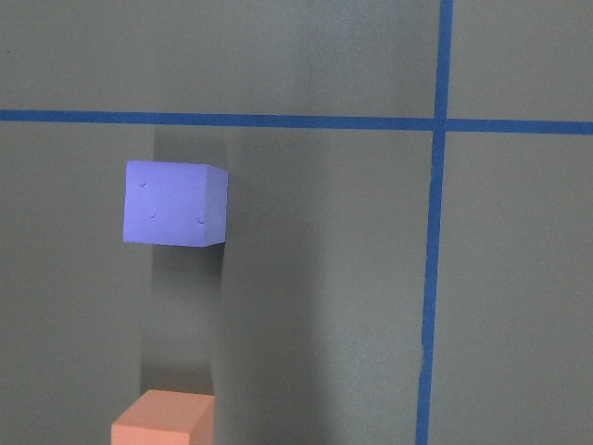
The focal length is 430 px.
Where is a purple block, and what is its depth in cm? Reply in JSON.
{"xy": [176, 201], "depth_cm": 31.1}
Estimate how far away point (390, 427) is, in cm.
36.0
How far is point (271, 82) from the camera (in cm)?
36.3
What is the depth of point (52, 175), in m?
0.39
